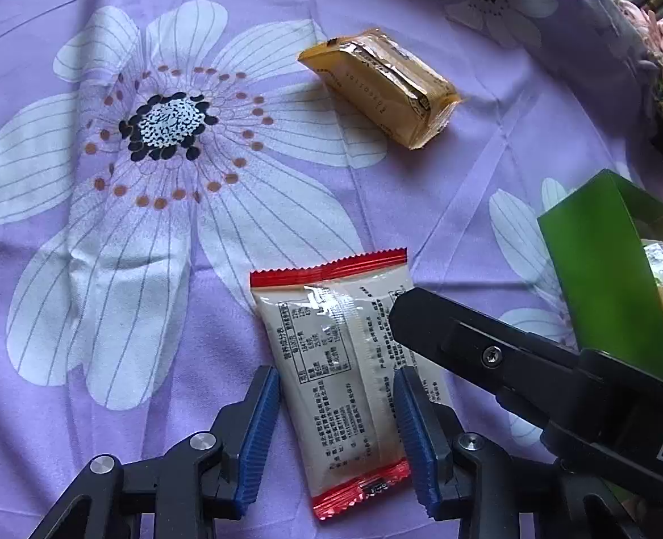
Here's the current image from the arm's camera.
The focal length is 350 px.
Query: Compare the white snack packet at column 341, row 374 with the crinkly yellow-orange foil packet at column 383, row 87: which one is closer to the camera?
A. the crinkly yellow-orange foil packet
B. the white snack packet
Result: B
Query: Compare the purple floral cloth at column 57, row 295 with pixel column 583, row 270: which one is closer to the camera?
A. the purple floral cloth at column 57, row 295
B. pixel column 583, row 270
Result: A
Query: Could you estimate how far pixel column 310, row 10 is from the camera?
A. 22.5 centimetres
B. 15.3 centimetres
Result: A
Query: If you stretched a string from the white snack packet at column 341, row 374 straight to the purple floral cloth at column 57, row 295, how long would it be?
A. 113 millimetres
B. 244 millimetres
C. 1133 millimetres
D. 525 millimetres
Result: A
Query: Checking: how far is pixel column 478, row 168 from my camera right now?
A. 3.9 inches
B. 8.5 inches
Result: B
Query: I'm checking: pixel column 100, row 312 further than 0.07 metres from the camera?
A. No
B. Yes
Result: B
